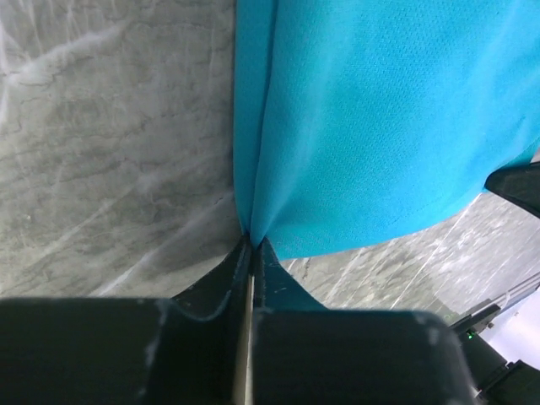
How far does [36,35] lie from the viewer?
0.251ft

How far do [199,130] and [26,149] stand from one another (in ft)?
0.161

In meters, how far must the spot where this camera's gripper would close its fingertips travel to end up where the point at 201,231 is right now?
0.026

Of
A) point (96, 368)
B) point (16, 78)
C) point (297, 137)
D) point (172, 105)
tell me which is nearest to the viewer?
point (96, 368)

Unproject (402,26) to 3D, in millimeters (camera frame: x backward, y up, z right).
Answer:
(-120, 66, 49)

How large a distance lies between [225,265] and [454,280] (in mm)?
333

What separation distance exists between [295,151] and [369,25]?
5.0cm

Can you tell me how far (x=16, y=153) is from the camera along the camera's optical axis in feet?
0.289

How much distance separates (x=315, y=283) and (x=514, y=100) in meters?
0.157

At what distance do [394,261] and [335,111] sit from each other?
0.157 m

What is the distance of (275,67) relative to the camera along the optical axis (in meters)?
0.107

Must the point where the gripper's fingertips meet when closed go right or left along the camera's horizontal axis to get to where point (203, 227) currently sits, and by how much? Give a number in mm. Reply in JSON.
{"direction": "left", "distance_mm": 21}

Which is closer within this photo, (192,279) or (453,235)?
(192,279)

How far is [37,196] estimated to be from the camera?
9.7 centimetres

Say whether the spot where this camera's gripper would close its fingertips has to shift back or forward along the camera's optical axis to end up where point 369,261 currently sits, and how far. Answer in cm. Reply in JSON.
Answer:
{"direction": "forward", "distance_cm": 7.8}

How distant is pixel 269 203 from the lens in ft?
0.447

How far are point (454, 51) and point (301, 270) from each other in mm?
130

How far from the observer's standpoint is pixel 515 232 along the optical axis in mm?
364

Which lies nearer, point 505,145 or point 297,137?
point 297,137

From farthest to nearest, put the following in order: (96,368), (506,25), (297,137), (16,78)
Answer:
(506,25), (297,137), (16,78), (96,368)

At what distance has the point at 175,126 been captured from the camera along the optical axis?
0.106 metres

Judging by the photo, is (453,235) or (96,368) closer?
(96,368)

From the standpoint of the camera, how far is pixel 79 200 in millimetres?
104

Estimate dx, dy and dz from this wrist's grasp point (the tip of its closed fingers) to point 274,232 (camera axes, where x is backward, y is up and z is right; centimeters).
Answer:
(-0.2, 0.5, 0.9)

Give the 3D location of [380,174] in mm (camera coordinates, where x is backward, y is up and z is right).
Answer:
(-163, 15, 55)

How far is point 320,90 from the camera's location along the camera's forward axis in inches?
4.66

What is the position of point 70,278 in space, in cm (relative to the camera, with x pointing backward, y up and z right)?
(-11.8, -2.6, -7.2)
